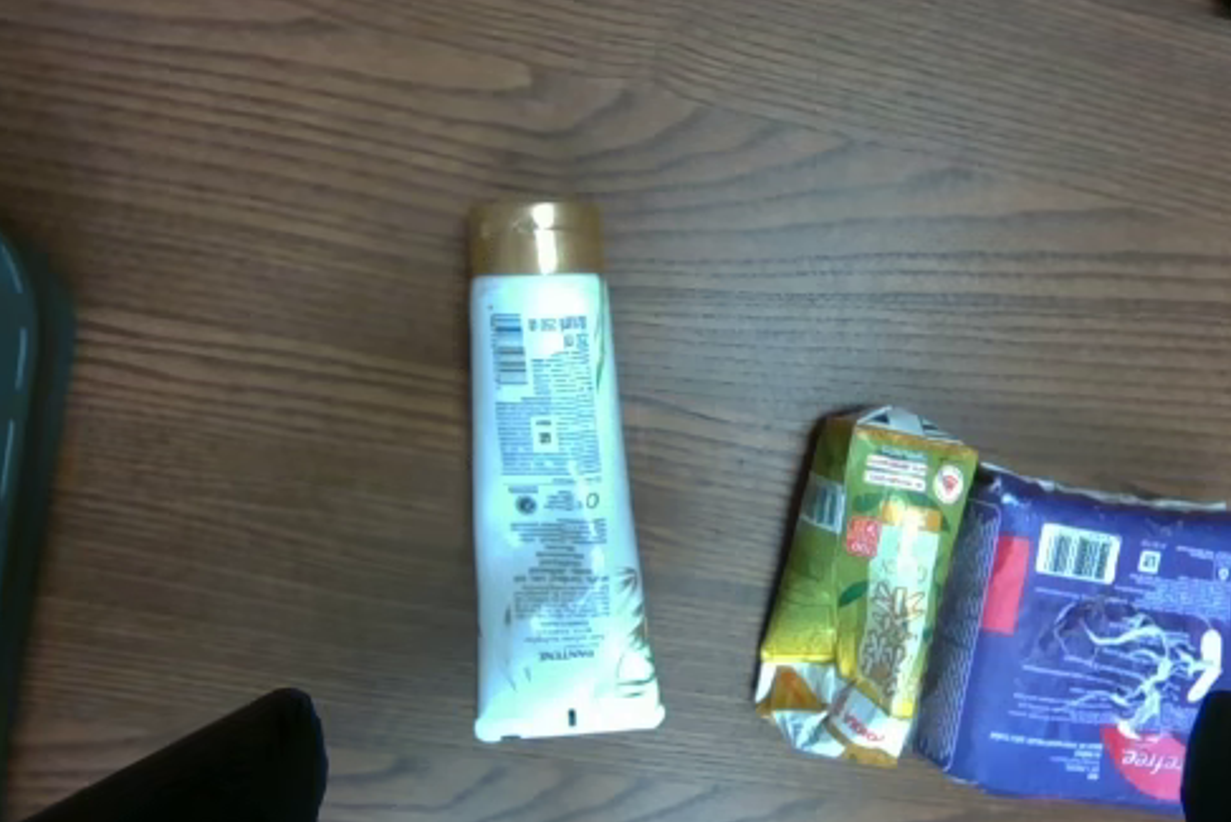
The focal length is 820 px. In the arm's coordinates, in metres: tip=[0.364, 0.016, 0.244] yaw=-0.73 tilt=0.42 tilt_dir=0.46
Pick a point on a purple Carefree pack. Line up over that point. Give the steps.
Purple Carefree pack: at (1108, 585)
Going straight down, the gripper lands at: (637, 486)
Error right in the image ≈ 0.178 m
Error up in the image ≈ -0.034 m
Image right, in the arm's axes = (cos(yaw), sin(yaw)) = (cos(-0.73), sin(-0.73)) = (0.745, -0.667)
Image up, in the arm's axes = (-sin(yaw), cos(yaw)) = (0.667, 0.745)
Move = error right × image right + error up × image up = 0.178 × (0.745, -0.667) + (-0.034) × (0.667, 0.745) = (0.110, -0.144) m
New position = tip + move = (0.364, 0.016) + (0.110, -0.144) = (0.474, -0.128) m
Distance to move = √(0.110² + (-0.144)²) = 0.181 m
Lined up to begin with (within 0.02 m)? 0.181 ≥ 0.02, so no
